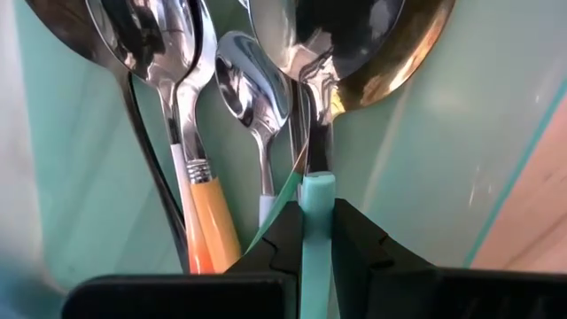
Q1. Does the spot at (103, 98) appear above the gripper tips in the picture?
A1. Yes.

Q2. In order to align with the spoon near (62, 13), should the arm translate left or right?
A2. Confirmed: left.

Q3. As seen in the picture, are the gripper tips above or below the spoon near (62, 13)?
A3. In the picture, the gripper tips are below the spoon near (62, 13).

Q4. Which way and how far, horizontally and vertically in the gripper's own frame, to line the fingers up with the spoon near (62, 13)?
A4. Move 9.7 cm to the left and 7.2 cm up.

